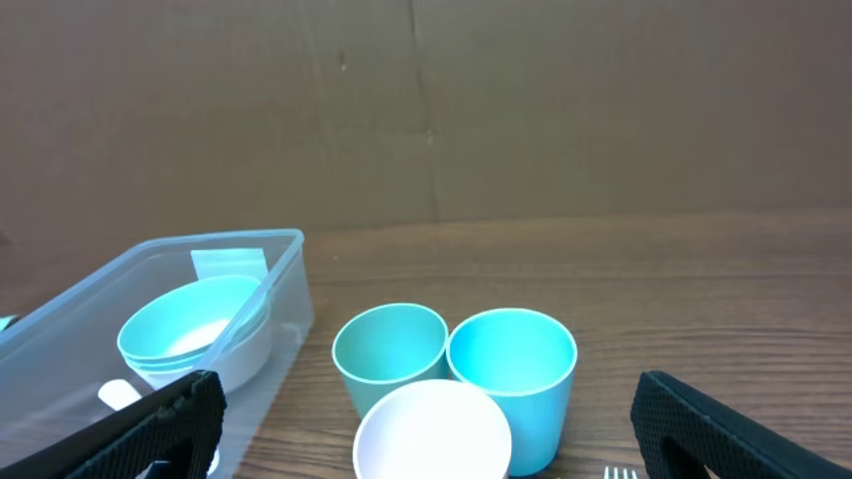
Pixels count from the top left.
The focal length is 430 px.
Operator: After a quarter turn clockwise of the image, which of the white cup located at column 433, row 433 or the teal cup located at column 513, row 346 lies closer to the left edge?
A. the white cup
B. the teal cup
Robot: A
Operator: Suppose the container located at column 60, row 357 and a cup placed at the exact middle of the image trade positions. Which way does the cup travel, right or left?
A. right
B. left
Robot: B
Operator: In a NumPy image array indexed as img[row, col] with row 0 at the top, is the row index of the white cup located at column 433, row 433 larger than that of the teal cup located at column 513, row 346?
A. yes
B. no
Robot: A
